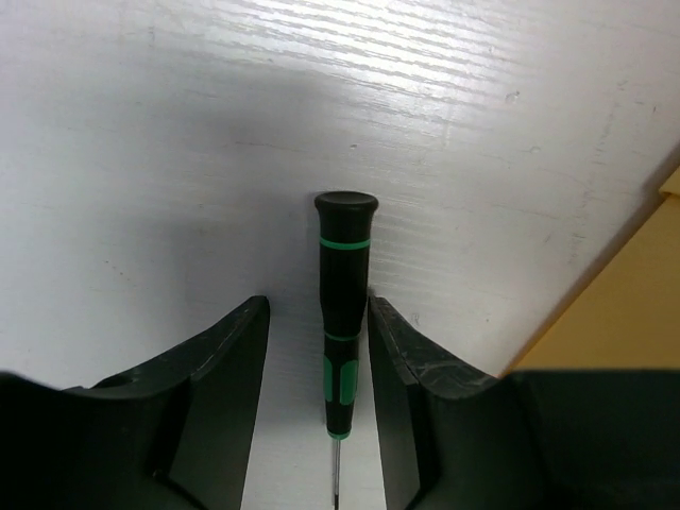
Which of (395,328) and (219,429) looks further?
(395,328)

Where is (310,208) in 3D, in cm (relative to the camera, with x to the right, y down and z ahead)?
(-0.7, -1.7, 13.8)

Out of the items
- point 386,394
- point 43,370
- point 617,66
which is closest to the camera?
point 386,394

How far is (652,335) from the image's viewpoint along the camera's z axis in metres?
0.125

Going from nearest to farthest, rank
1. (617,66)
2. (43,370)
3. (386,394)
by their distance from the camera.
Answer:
(386,394) → (617,66) → (43,370)

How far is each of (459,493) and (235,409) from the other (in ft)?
0.202

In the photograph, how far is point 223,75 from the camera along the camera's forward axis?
121 millimetres

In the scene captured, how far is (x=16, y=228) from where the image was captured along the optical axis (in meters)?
0.132

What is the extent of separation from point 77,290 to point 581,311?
17.8cm

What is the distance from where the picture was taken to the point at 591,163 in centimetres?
14.1

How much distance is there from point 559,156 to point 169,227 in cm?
13.2

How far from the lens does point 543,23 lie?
12.4 centimetres

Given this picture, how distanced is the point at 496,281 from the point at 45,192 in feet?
0.511

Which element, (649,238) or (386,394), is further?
(649,238)

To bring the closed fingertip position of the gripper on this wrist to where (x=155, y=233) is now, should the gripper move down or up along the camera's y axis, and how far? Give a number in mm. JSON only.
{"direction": "up", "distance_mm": 25}

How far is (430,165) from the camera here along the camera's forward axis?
0.136 m

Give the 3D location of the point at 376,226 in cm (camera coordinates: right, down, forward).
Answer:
(1.5, -1.1, 14.3)

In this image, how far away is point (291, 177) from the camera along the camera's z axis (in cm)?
13.4

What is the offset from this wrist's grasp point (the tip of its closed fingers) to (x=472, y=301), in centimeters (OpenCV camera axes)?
(5.8, -0.1, 0.8)

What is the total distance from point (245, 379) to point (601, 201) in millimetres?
135

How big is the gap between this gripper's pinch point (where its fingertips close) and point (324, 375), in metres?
0.027

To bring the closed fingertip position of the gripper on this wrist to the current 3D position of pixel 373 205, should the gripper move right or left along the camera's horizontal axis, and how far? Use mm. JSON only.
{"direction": "right", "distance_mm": 18}

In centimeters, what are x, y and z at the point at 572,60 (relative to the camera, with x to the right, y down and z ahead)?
(7.5, -6.2, 12.8)

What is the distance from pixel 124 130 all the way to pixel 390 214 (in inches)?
3.42

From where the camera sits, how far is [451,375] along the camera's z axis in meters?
0.077

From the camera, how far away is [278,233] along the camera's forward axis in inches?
5.52

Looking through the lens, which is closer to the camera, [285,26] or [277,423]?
[285,26]
